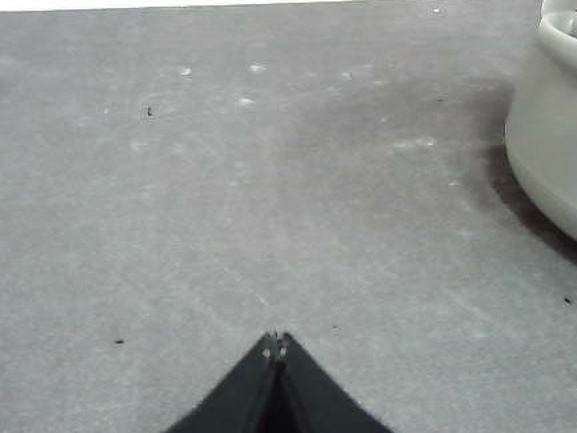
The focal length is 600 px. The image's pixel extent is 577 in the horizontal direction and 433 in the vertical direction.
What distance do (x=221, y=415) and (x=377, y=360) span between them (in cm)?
18.8

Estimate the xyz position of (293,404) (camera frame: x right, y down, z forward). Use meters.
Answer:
(0.001, 0.030, 0.096)

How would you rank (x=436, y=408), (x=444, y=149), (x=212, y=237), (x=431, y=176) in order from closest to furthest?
1. (x=436, y=408)
2. (x=212, y=237)
3. (x=431, y=176)
4. (x=444, y=149)

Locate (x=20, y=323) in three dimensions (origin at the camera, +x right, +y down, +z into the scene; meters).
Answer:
(-0.128, 0.051, 0.287)

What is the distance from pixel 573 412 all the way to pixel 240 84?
1.230ft

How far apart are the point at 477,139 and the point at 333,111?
0.112 m

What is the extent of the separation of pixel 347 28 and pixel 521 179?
35.6 centimetres

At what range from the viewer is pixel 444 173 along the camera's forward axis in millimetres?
403

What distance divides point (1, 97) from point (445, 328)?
0.406 meters

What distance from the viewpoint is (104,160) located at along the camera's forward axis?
415mm

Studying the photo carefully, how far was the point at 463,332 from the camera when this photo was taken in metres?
0.284

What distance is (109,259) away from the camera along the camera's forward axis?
327 millimetres

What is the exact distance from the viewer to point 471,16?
0.676m

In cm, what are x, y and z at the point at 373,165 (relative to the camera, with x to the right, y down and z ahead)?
(5.8, -3.4, 41.2)

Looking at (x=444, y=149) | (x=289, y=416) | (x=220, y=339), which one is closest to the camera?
(x=289, y=416)

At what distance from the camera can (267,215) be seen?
363 mm

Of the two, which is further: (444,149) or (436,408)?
(444,149)

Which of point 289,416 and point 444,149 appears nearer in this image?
point 289,416

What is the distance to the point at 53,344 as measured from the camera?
0.276 m

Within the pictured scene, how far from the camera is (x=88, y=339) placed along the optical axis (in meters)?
0.279

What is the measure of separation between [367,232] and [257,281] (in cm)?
7.5

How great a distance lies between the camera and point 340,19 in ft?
2.216

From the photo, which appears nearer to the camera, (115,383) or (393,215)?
(115,383)
